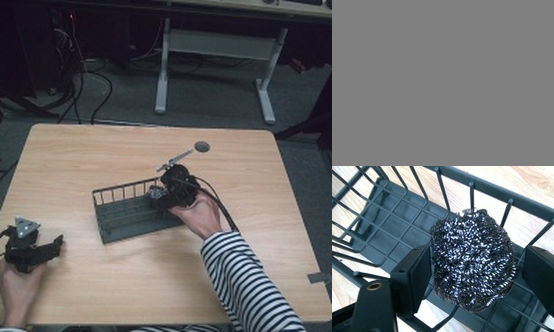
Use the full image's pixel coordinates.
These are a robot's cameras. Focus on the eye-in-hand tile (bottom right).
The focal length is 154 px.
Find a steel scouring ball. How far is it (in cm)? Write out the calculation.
Position in the image: (473, 259)
Opposite edges: (468, 209), (480, 310)
Apparent size = √((480 - 468)² + (310 - 209)²) = 102 px
Real size ≈ 5.6 cm
Distance from the camera = focal length · real size / apparent size = 154 · 5.6 / 102 = 8.5 cm
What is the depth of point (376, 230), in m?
0.155
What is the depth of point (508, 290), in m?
0.089
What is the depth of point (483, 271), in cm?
8.0
